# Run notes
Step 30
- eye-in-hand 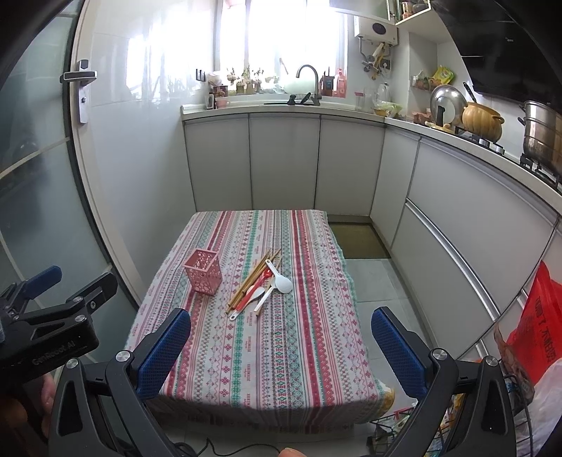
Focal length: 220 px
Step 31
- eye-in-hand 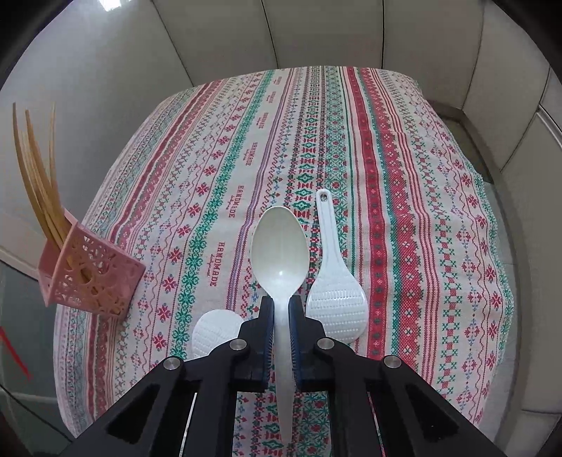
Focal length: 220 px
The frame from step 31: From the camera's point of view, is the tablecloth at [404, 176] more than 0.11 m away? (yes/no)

Yes

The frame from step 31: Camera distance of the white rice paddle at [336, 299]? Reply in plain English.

The photo places the white rice paddle at [336, 299] at a depth of 0.151 m.

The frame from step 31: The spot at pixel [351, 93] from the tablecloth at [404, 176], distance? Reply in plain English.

The Euclidean distance from the spot at pixel [351, 93] to the tablecloth at [404, 176] measures 0.189 m.

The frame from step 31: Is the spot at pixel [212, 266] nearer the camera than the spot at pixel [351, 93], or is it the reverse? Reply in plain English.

Comparing how far the spot at pixel [212, 266] and the spot at pixel [351, 93] are from the camera, the nearer is the spot at pixel [212, 266].

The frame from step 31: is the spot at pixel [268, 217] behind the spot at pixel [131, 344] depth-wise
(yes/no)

No

